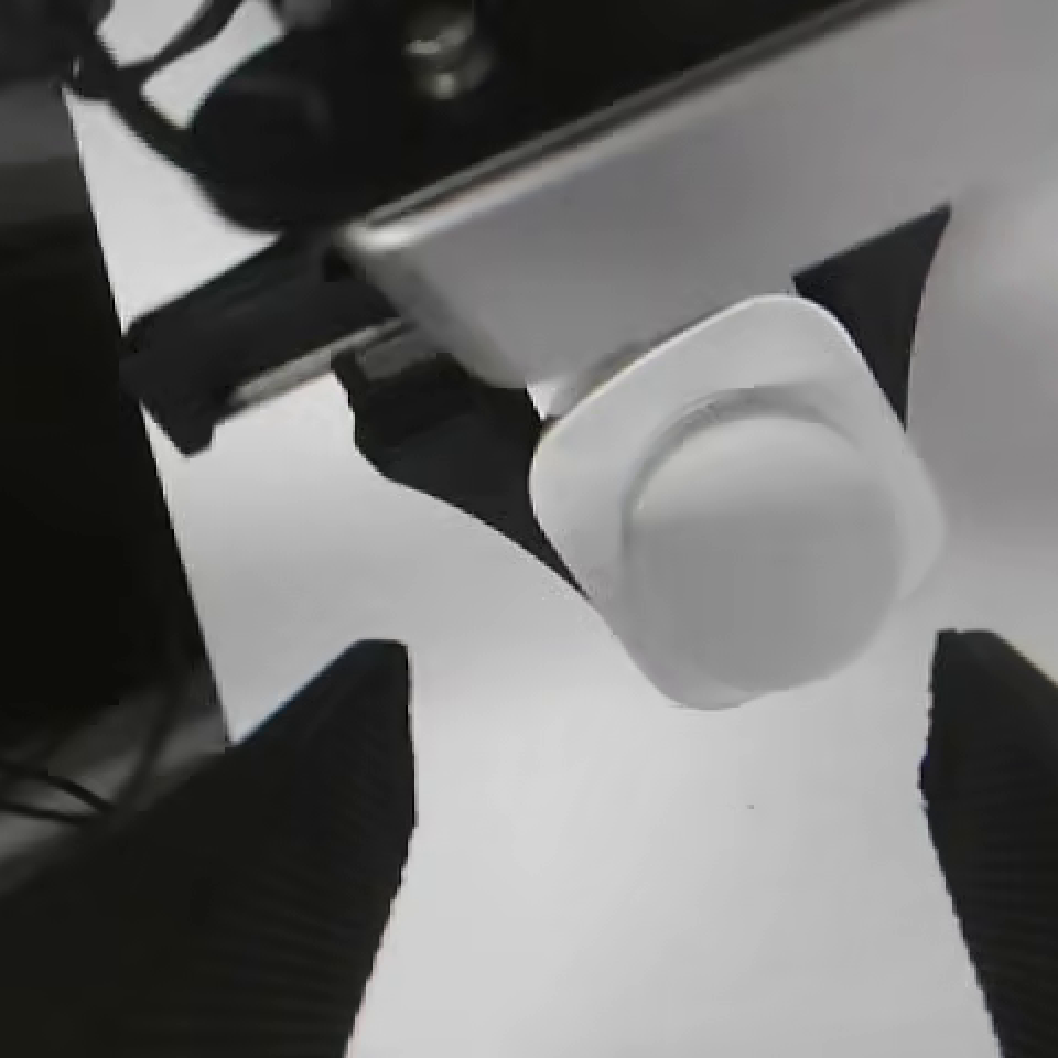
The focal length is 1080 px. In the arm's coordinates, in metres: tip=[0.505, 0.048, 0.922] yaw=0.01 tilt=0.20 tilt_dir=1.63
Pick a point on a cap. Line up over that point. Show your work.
Cap: pixel (761, 543)
Where the gripper would land: (675, 615)
Offset right in the picture ≈ 0.013 m
Offset up in the picture ≈ 0.010 m
Picture right, in the arm's axes = (cos(yaw), sin(yaw)) = (cos(0.01), sin(0.01)) = (1.000, 0.010)
Picture up, in the arm's axes = (-sin(yaw), cos(yaw)) = (-0.010, 1.000)
Move = offset right · picture right + offset up · picture up = 0.013 · (1.000, 0.010) + 0.010 · (-0.010, 1.000) = (0.013, 0.010) m
Goal = tip + move = (0.505, 0.048) + (0.013, 0.010) = (0.518, 0.058) m
Distance to move = √(0.013² + 0.010²) = 0.016 m
Lined up before the move (within 0.02 m)? 0.016 < 0.02, so yes
